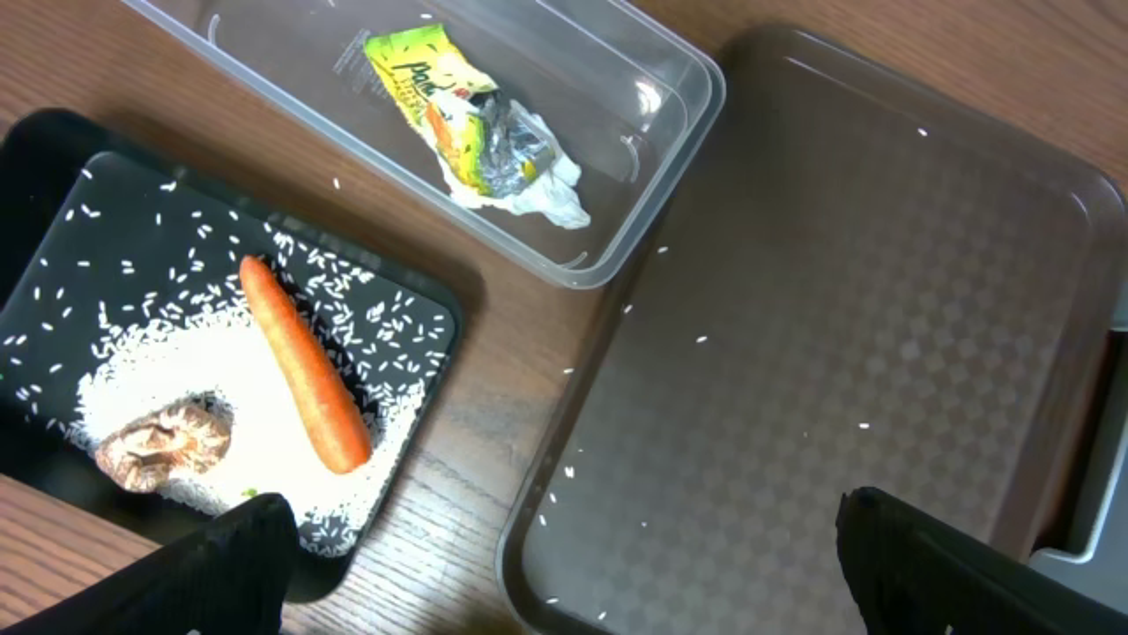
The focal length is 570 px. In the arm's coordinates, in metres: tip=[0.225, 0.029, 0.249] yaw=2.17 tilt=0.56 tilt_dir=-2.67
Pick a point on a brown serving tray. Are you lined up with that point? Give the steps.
Brown serving tray: pixel (855, 336)
Where the gripper would land: (533, 415)
Error right in the picture ≈ 0.204 m
Error up in the picture ≈ 0.051 m
Picture right, in the arm's axes = (cos(yaw), sin(yaw)) = (cos(2.17), sin(2.17)) = (-0.564, 0.826)
Picture up, in the arm's axes = (-sin(yaw), cos(yaw)) = (-0.826, -0.564)
Move = error right × picture right + error up × picture up = 0.204 × (-0.564, 0.826) + 0.051 × (-0.826, -0.564) = (-0.157, 0.140) m
Goal = tip + move = (0.225, 0.029) + (-0.157, 0.140) = (0.068, 0.169) m
Distance to move = √((-0.157)² + 0.140²) = 0.210 m
Lined up (within 0.02 m)? 0.210 ≥ 0.02, so no
